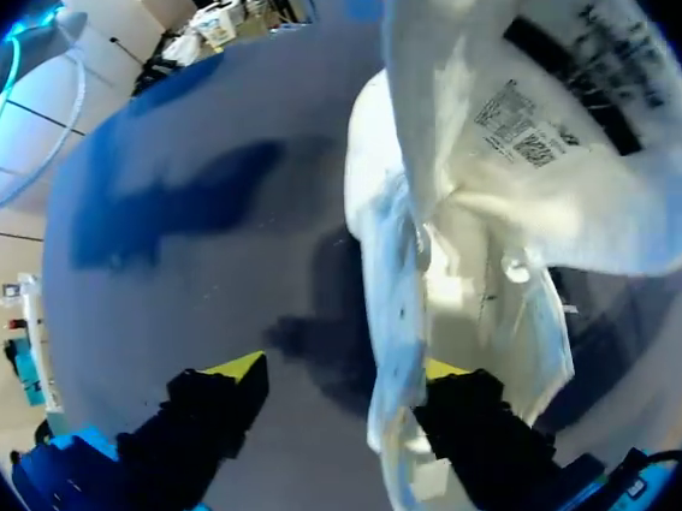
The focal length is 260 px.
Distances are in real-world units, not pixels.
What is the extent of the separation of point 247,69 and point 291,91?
0.082 m

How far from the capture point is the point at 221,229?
0.200 metres

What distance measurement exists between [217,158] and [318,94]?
0.364 feet

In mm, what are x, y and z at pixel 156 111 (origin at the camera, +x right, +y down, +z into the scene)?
(-251, -199, 238)

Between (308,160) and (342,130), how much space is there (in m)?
0.037

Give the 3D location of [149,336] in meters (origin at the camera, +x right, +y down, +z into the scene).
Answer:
(-0.208, 0.087, 0.209)

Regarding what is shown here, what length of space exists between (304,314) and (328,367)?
0.044 meters

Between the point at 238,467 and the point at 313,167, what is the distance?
0.995ft

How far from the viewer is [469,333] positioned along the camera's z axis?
0.146 meters

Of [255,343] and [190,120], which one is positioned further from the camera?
[190,120]

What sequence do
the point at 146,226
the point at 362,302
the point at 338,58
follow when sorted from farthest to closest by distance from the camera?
the point at 146,226 → the point at 338,58 → the point at 362,302

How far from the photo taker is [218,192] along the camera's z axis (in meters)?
0.204

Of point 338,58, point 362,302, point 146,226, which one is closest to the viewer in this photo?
point 362,302

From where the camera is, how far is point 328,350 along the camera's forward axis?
0.583 ft

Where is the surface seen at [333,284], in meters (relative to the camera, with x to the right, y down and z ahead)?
(-0.005, 0.021, 0.181)

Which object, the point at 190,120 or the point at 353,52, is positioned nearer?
the point at 353,52

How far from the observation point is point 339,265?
0.595ft

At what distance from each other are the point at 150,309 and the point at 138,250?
68mm

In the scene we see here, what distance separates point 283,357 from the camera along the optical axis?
18.3cm

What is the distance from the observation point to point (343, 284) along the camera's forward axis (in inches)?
7.09

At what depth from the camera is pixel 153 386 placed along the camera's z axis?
20.5cm

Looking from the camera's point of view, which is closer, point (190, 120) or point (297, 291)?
point (297, 291)

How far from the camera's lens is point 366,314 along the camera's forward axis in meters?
0.175
